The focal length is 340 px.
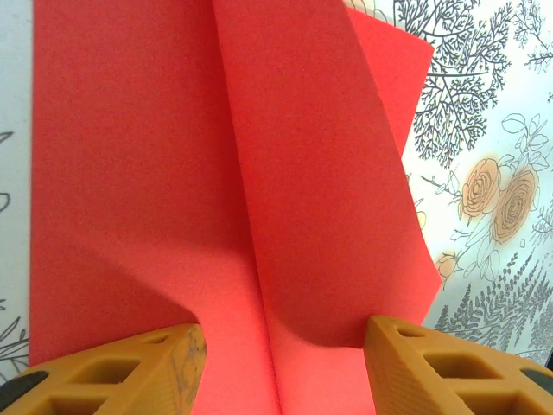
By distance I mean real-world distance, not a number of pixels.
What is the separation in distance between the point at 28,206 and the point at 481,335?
238 mm

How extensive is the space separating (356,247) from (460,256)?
0.096 metres

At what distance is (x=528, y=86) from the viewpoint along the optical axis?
0.140 meters

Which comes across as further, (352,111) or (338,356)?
(338,356)

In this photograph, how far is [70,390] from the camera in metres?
0.059

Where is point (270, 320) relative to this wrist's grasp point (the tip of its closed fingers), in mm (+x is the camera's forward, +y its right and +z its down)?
(7, -3, -2)

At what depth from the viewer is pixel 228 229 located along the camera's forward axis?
0.087 m

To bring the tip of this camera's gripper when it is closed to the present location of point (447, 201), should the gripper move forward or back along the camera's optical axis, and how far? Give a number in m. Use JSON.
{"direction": "forward", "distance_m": 0.043}

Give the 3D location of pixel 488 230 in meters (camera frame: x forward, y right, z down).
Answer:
(0.164, 0.105, 0.011)

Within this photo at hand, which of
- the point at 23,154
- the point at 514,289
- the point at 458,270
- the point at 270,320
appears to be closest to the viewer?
the point at 23,154

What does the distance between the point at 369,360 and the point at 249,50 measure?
81mm

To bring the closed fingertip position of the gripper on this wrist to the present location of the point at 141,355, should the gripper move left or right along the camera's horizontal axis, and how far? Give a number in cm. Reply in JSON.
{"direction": "left", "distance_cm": 2.9}

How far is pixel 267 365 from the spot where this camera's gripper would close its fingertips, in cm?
2.4

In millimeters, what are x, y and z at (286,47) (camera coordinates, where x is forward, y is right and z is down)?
(72, 3, -34)

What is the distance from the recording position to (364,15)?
0.085m

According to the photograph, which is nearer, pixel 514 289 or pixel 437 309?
pixel 437 309

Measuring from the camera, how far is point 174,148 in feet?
0.241

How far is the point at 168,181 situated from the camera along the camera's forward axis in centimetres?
7.5

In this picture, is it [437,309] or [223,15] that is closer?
[223,15]

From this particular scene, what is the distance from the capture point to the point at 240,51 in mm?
71

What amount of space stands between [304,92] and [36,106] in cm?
5.2

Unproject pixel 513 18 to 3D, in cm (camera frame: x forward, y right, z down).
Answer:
(12.0, 8.6, -6.7)

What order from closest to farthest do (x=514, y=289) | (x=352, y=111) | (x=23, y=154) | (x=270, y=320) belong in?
(x=23, y=154) → (x=352, y=111) → (x=270, y=320) → (x=514, y=289)

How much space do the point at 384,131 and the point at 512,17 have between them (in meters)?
0.083

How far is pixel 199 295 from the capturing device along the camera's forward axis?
3.47 inches

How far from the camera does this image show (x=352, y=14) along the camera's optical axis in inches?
3.28

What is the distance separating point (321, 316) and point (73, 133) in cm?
7.5
